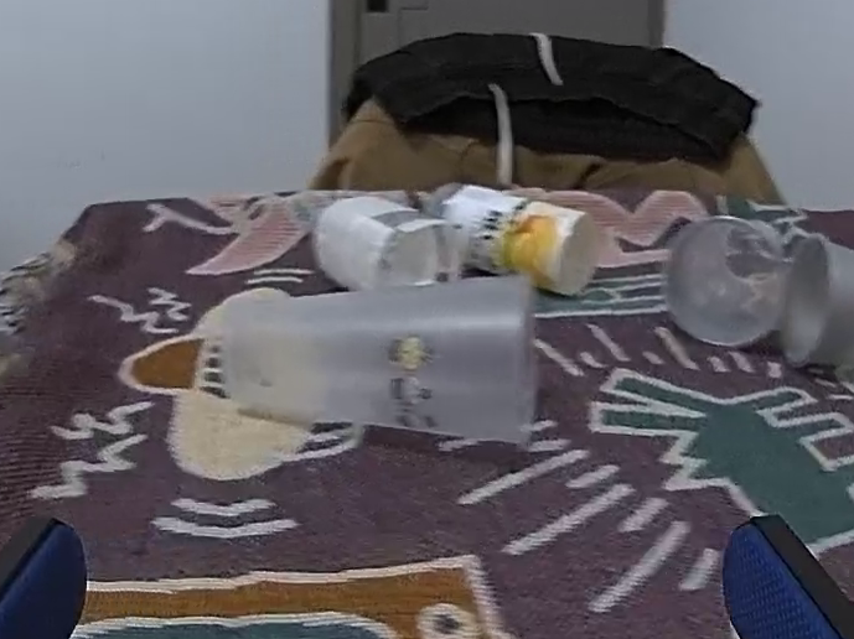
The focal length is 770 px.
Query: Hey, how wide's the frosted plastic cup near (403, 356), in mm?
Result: 64 mm
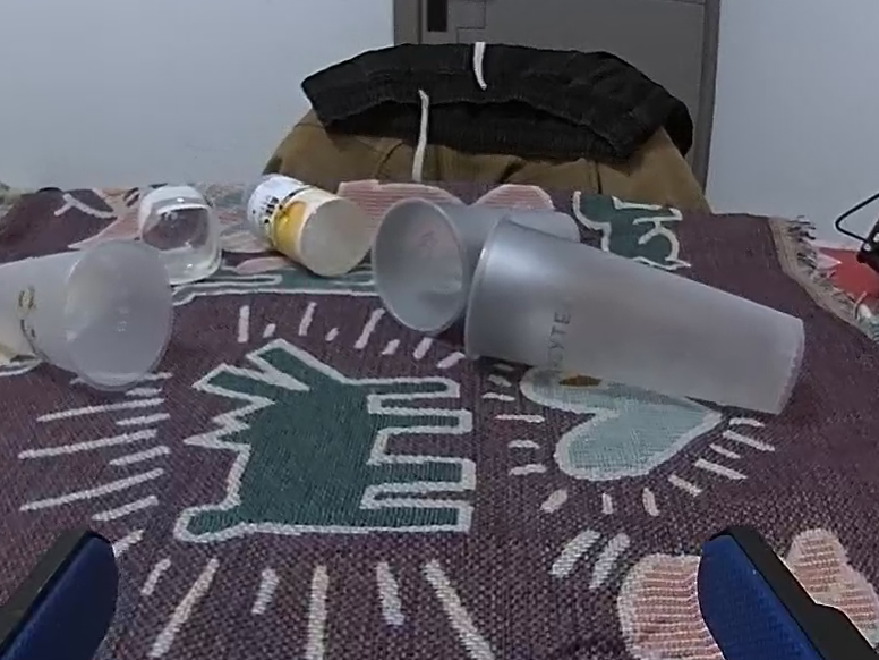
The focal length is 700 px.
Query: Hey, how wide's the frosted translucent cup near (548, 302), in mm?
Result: 69 mm
